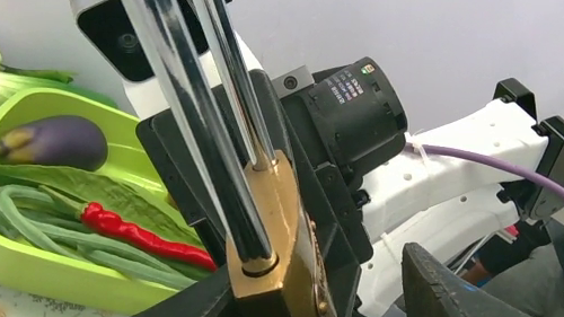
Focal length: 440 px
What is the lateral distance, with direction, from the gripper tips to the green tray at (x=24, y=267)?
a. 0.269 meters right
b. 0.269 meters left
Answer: b. 0.269 meters left
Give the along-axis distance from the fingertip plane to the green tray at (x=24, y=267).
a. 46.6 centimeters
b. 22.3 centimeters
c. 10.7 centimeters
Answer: c. 10.7 centimeters
